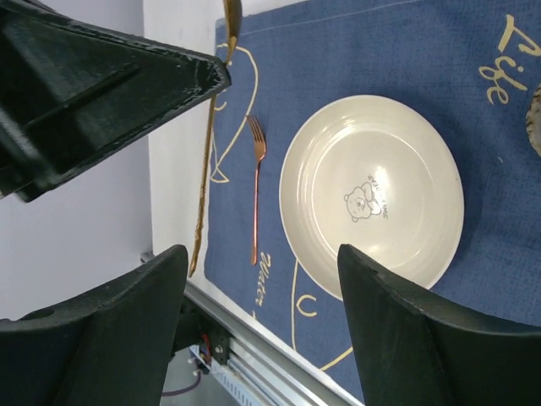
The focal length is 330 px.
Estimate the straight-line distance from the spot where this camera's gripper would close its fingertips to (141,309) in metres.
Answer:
0.07

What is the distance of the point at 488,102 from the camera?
9.39 inches

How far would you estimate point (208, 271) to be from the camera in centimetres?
58.9

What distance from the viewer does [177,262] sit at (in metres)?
0.13

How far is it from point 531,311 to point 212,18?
0.52 metres

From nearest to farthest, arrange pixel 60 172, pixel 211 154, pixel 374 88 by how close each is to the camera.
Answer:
pixel 60 172
pixel 374 88
pixel 211 154

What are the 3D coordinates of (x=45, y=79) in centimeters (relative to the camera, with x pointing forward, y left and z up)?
(12.8, 8.8, 4.9)

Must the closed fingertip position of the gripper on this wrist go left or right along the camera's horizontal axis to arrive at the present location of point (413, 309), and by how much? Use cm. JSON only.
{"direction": "right", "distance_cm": 3.8}

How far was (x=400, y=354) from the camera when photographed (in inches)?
3.18

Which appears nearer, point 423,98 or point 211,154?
point 423,98

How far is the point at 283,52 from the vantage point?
0.39 meters

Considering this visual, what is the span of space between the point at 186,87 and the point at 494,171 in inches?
9.00

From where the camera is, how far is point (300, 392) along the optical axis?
17.51 inches

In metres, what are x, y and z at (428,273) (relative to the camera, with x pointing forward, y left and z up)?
(0.274, -0.131, -0.056)

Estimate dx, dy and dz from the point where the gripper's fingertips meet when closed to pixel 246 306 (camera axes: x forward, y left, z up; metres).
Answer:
(0.363, 0.033, -0.136)

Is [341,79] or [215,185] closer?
[341,79]

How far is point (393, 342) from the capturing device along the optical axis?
0.09m

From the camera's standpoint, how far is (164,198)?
0.70m

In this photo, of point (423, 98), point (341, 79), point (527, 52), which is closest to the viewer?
point (527, 52)

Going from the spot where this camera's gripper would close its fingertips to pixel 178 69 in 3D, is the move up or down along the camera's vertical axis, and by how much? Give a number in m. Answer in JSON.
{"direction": "up", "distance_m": 0.076}

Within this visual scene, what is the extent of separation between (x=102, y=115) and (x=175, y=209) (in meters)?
0.55

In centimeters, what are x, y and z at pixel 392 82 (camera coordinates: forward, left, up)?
(29.5, -11.0, 11.0)

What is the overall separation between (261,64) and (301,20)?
79 mm

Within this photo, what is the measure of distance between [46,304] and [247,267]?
0.55 meters

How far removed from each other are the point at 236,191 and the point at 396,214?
0.26m

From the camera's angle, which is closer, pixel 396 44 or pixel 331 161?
pixel 396 44

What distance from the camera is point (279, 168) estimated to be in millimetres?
421
